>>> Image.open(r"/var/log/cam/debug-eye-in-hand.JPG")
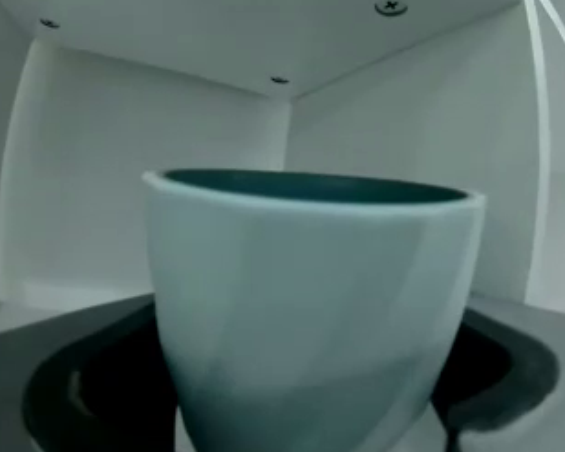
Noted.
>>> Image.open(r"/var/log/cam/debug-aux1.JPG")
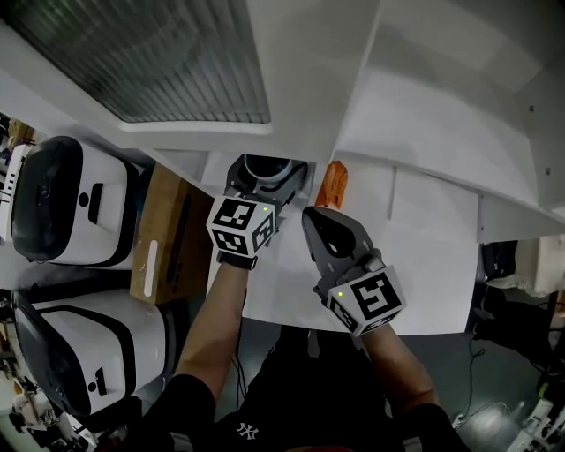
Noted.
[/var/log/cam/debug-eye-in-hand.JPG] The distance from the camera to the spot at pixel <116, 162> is 221 millimetres.
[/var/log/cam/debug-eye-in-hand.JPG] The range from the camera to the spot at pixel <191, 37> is 145 millimetres.
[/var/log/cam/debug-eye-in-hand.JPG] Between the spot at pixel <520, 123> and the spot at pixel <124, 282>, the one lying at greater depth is the spot at pixel <124, 282>.
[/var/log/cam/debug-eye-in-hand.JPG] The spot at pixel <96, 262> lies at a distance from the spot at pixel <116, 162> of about 94 millimetres.
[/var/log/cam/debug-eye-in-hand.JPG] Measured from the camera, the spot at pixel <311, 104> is 227 millimetres away.
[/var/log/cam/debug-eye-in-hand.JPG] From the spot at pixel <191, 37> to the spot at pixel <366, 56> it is 114 millimetres.
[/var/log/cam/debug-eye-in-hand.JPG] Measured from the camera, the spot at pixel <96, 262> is 235 millimetres away.
